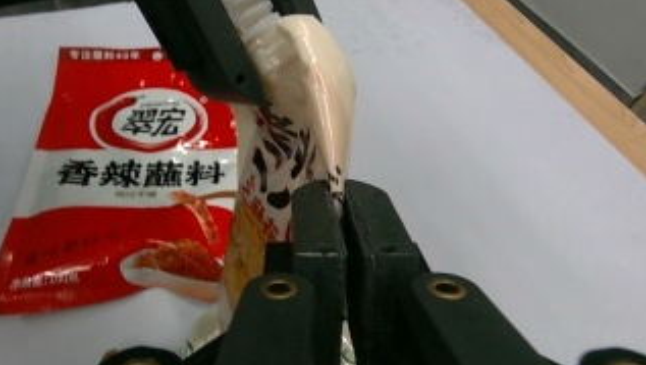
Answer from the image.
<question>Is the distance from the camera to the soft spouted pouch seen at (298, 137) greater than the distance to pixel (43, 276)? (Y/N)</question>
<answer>N</answer>
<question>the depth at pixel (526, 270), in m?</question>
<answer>0.313 m</answer>
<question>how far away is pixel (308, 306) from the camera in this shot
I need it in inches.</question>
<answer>2.5 in</answer>
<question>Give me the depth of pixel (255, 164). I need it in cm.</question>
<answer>12.7 cm</answer>
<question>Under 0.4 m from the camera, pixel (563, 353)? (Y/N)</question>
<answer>Y</answer>
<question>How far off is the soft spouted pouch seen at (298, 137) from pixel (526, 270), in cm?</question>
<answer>26.8 cm</answer>
